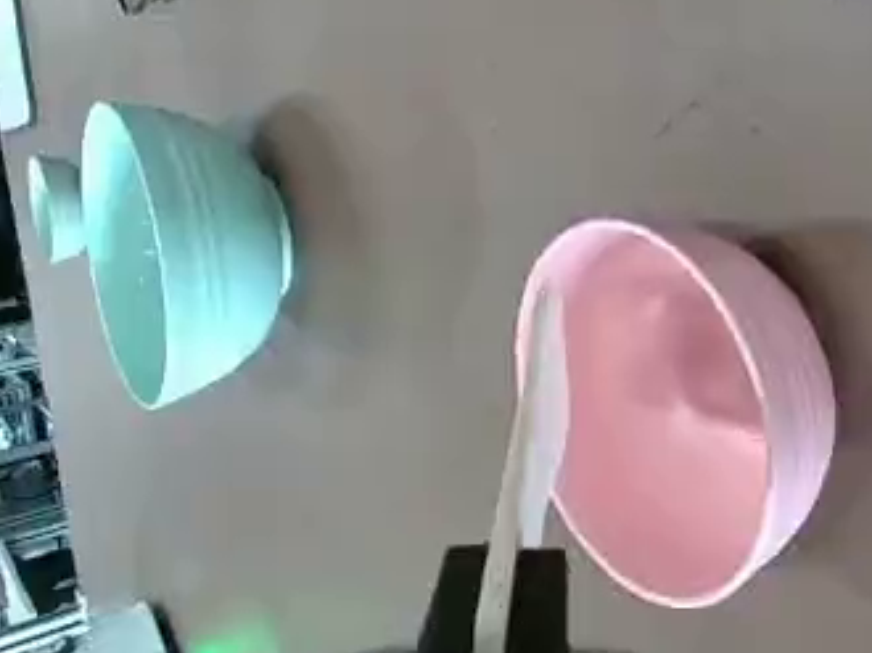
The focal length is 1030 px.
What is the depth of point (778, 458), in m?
0.265
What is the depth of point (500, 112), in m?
0.451
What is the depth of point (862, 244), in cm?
30.2
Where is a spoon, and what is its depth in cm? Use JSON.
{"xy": [521, 506], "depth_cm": 15.9}
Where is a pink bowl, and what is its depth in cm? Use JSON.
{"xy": [675, 408], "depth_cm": 35.8}
